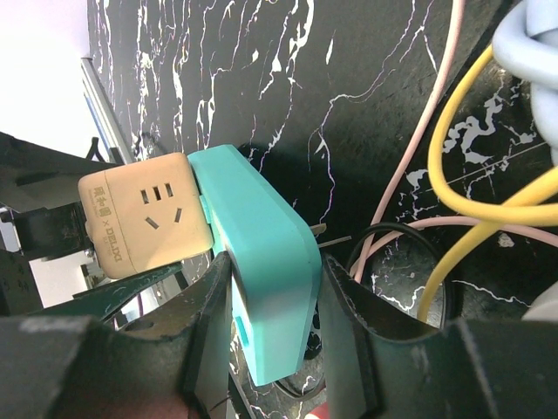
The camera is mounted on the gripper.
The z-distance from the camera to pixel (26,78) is 0.58 m.
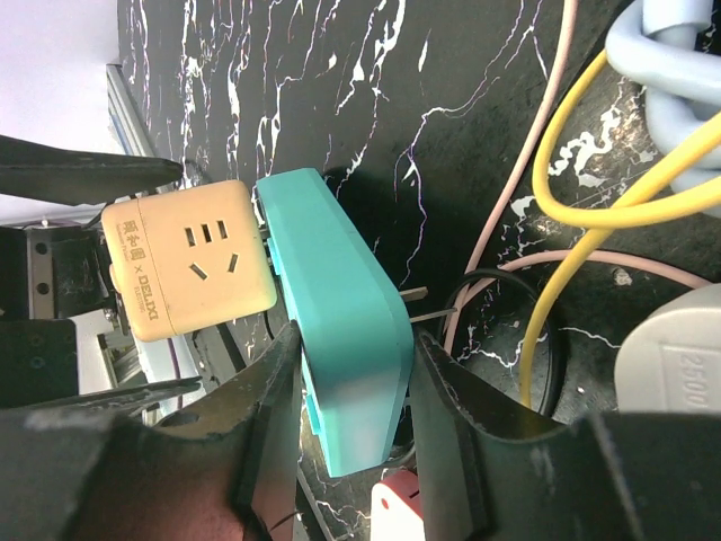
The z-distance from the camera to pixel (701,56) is 0.08 m.
